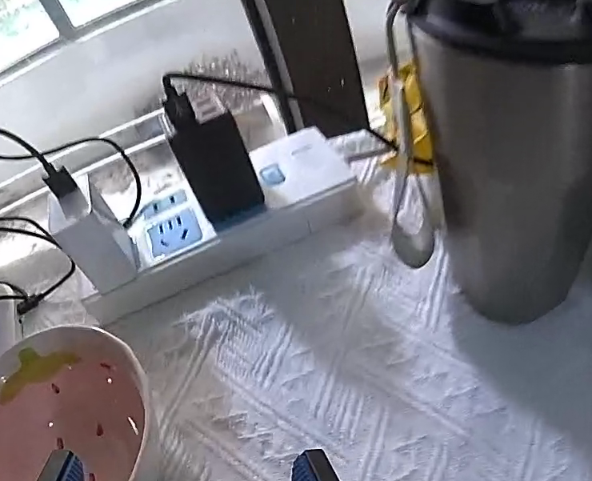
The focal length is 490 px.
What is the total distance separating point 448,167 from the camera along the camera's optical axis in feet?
0.644

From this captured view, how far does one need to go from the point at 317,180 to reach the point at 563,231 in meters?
0.155

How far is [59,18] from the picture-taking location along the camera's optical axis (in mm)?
1510

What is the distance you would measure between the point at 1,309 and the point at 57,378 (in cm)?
10.6

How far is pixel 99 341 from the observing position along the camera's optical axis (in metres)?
0.218

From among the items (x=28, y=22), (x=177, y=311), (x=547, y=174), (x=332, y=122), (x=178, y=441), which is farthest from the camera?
(x=28, y=22)

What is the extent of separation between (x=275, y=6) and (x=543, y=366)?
0.313 metres

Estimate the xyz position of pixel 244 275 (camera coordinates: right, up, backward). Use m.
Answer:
(-0.031, -0.021, -0.293)

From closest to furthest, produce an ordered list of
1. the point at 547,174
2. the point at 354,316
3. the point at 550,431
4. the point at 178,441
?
the point at 547,174 → the point at 550,431 → the point at 178,441 → the point at 354,316

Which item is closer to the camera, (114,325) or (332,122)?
(114,325)

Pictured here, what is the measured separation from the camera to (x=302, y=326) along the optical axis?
262 mm

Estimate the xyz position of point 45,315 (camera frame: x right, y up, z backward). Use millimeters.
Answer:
(-172, -49, -306)

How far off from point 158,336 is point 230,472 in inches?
3.82

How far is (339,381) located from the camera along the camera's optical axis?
0.773ft

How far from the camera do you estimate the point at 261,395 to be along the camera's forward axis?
9.39 inches

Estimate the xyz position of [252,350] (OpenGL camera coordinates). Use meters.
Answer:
(-0.023, -0.058, -0.258)

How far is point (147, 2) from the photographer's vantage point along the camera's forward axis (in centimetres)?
161.9

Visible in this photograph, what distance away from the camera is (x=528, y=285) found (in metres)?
0.215

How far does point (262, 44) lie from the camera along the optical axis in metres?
0.426

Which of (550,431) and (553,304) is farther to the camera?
(553,304)

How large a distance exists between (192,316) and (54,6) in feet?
5.509

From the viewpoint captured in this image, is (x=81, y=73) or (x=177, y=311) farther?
(x=81, y=73)

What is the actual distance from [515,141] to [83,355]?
0.712ft
